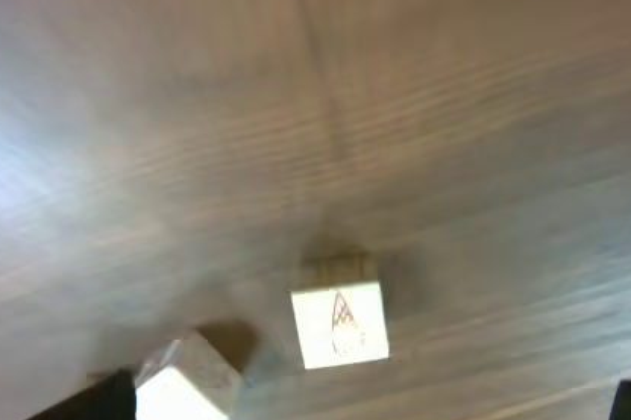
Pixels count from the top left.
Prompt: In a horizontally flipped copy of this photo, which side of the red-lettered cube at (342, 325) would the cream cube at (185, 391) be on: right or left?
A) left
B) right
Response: B

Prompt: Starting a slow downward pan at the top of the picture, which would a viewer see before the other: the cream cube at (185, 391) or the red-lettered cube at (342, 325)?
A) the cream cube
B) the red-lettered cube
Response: B

